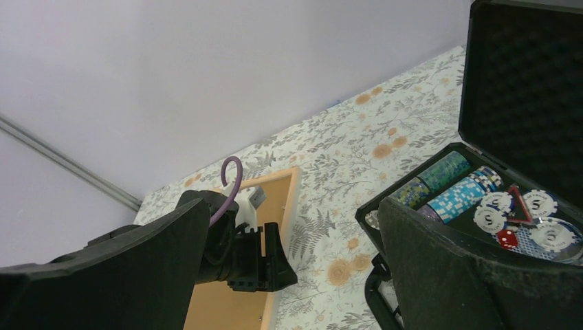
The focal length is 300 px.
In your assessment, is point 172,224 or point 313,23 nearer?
point 172,224

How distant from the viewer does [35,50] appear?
0.695m

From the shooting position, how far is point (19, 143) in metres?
0.849

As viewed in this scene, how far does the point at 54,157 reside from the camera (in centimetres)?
90.6

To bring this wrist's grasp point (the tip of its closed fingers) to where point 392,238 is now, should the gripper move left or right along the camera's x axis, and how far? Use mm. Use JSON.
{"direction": "right", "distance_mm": 43}

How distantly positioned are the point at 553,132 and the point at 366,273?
1.023 feet

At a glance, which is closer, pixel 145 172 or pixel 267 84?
pixel 267 84

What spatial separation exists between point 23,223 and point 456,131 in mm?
1078

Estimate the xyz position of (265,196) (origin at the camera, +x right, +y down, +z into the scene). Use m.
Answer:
(-0.048, 0.046, 0.489)

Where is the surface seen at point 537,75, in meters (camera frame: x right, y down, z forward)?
(0.269, -0.103, 0.325)

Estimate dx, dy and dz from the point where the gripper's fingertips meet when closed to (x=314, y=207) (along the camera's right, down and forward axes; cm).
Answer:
(4.3, 6.3, 47.7)

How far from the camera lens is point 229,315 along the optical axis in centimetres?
56.4

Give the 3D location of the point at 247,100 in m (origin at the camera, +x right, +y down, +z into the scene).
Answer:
(-0.126, -0.186, 0.809)

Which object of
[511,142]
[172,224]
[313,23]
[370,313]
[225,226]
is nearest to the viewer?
[172,224]

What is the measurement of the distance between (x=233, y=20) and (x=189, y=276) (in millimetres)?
664

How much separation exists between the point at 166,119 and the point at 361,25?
0.579m

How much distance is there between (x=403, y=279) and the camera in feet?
0.378

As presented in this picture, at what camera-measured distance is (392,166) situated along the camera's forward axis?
0.583 meters

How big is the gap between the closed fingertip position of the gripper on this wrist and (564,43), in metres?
0.330

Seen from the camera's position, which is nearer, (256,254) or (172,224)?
(172,224)

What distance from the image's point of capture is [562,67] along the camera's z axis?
298 millimetres

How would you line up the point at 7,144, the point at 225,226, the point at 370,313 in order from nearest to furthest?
the point at 225,226
the point at 370,313
the point at 7,144

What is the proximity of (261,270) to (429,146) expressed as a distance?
38.6 centimetres

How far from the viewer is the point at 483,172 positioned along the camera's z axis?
1.333 feet

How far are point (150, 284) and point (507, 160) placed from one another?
0.467m

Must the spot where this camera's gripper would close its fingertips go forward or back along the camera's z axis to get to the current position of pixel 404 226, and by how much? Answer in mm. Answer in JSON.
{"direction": "back", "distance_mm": 36}

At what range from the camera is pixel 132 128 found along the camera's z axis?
2.843ft
